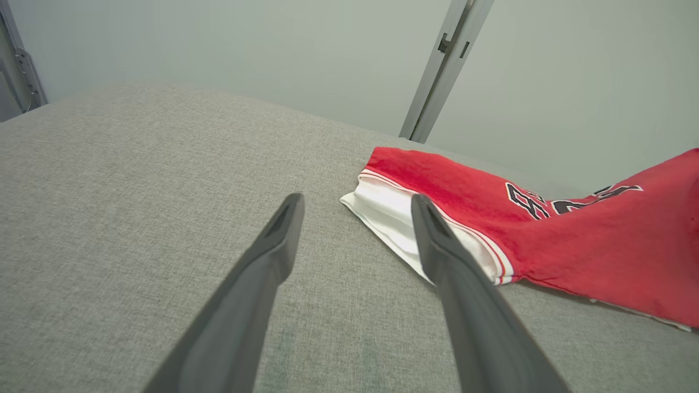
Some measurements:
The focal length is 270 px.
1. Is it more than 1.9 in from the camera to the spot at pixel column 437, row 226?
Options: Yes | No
Yes
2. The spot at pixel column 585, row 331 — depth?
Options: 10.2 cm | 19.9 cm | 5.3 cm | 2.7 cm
19.9 cm
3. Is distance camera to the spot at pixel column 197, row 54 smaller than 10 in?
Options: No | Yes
No
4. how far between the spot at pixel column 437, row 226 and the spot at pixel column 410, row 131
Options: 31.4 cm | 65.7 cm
65.7 cm
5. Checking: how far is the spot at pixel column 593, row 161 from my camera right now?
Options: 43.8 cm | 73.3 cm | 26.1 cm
73.3 cm
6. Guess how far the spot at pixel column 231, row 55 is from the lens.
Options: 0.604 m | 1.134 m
0.604 m
